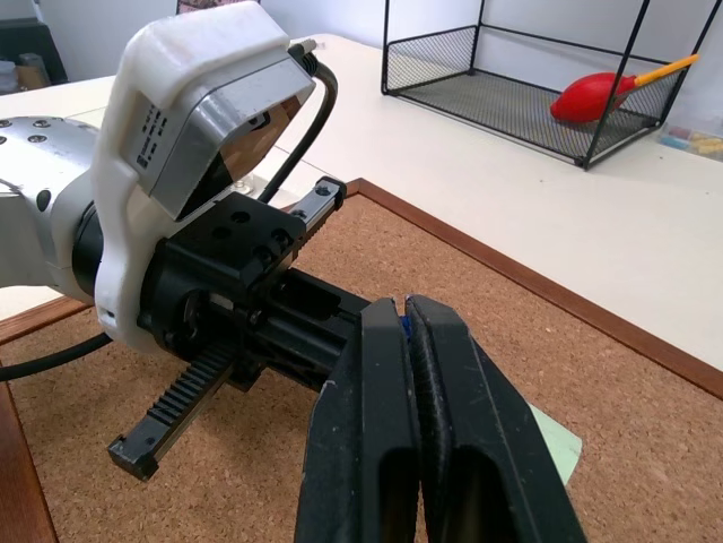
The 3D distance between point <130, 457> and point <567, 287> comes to 0.27 m.
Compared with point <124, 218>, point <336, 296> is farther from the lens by 0.03 m.
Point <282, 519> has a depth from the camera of 0.17 m.
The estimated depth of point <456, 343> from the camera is 0.08 m.
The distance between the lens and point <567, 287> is 0.30 m.
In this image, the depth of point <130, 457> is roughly 0.12 m.
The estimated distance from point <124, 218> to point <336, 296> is 0.07 m.
